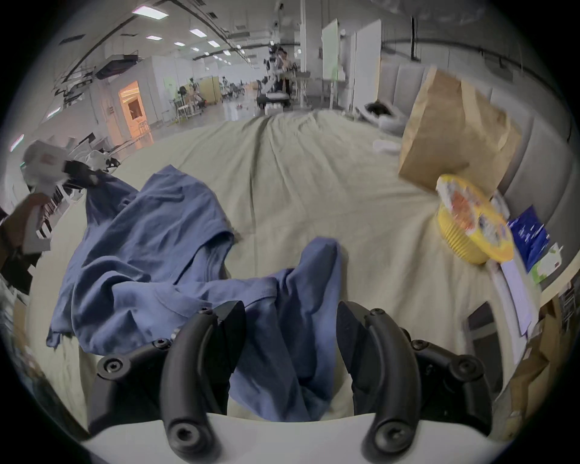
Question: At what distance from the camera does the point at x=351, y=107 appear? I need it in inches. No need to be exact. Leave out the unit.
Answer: 103

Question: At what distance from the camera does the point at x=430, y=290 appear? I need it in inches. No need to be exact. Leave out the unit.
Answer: 6

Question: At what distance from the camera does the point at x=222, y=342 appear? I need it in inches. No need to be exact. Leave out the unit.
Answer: 3

